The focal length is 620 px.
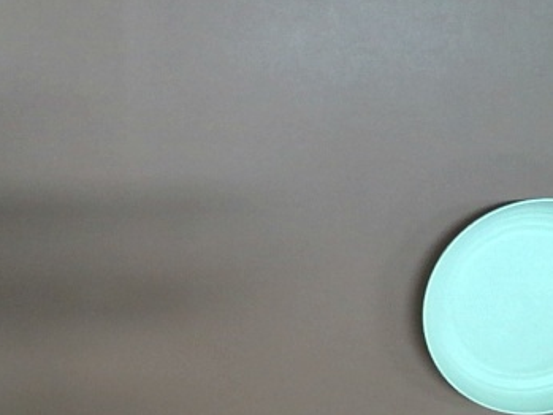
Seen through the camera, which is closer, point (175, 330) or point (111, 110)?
point (111, 110)

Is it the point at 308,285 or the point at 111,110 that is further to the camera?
the point at 308,285

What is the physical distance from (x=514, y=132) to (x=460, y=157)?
0.183 ft

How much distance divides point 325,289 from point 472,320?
153mm

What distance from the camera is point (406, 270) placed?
637 mm

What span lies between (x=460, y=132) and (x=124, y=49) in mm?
336

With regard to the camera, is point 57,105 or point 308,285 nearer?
point 57,105

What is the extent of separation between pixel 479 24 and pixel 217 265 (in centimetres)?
34.3

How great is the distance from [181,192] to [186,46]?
14.3cm

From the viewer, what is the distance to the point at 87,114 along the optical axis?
598 millimetres

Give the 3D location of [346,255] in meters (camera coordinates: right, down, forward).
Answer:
(0.070, 0.049, 0.632)

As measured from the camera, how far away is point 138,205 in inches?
24.25

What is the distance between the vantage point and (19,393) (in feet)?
2.12

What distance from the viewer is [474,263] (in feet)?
2.07

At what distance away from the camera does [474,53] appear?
602 mm

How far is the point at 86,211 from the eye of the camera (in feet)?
2.02

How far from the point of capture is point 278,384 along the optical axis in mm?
655

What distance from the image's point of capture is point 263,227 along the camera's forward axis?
62.4 centimetres

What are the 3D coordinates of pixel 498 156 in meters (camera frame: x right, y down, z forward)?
(0.215, -0.050, 0.620)

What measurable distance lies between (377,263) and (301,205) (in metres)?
0.10

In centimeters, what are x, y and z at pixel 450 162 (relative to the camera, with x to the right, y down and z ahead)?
(16.9, -4.4, 61.9)
